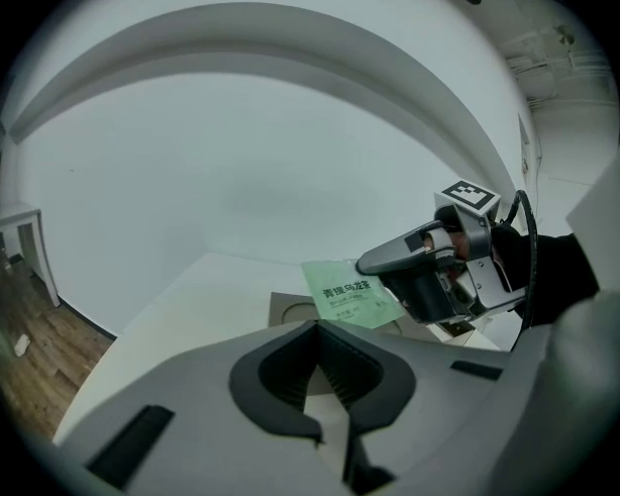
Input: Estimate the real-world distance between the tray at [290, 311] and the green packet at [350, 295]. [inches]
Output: 3.5 in.
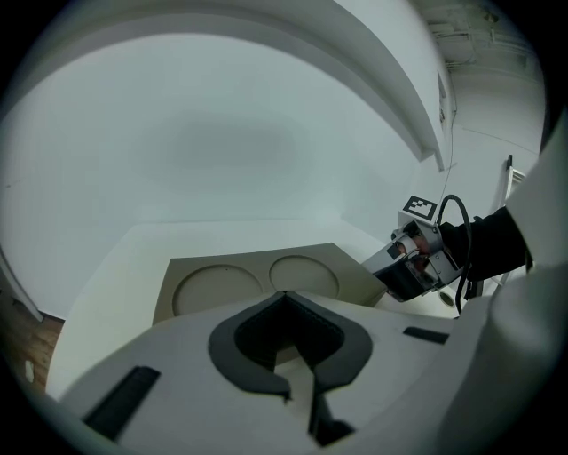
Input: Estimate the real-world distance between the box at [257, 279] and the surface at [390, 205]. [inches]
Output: 42.8 in.
